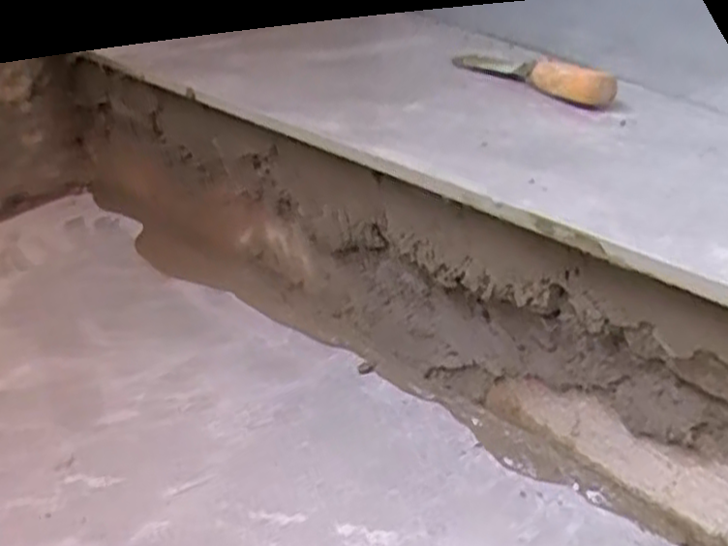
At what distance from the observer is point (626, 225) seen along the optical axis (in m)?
0.33

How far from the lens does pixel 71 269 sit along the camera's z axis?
66.3 centimetres

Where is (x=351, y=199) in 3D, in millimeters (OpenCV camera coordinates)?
(-8, -46, 478)

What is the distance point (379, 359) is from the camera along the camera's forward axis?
20.21 inches

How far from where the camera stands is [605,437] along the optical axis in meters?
0.39

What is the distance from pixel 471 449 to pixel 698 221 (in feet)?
0.60

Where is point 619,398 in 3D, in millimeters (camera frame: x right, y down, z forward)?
(125, 61, 371)

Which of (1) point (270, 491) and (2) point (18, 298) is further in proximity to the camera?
(2) point (18, 298)

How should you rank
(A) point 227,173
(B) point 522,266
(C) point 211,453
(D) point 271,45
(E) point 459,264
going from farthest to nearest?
(D) point 271,45 > (A) point 227,173 > (C) point 211,453 > (E) point 459,264 > (B) point 522,266

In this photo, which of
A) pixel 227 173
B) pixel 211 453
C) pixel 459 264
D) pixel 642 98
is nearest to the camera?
pixel 459 264

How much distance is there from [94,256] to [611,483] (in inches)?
18.87

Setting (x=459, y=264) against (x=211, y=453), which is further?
(x=211, y=453)

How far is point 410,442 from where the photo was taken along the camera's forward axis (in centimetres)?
44.9

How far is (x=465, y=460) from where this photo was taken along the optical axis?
432 millimetres

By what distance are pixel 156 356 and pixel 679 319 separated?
35.7 centimetres

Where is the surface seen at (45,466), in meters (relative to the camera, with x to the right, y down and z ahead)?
(-0.188, 0.114, 0.447)

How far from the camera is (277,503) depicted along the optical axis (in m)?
0.41

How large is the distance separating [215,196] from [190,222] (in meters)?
0.06

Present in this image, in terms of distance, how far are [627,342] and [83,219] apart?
22.64 inches

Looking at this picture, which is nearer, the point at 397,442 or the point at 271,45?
the point at 397,442

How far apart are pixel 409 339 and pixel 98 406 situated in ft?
0.68

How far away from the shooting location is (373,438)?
449 mm

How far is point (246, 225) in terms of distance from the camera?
611 mm
